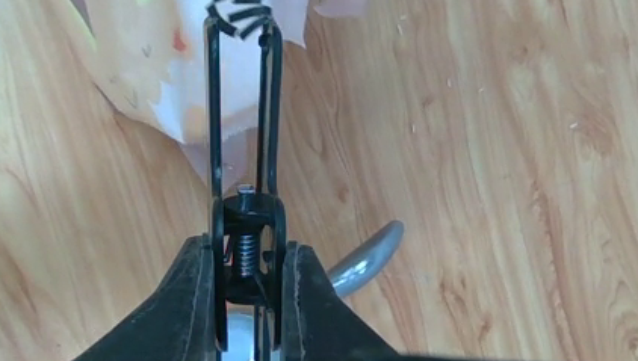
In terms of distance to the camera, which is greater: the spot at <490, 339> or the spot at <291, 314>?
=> the spot at <490, 339>
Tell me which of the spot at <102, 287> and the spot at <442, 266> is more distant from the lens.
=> the spot at <442, 266>
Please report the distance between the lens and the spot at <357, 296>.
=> about 0.430 meters
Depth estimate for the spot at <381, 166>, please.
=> about 0.430 meters
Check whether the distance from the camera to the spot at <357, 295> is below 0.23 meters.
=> no
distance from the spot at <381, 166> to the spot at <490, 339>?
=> about 0.146 meters
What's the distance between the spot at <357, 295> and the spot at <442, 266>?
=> about 0.063 meters
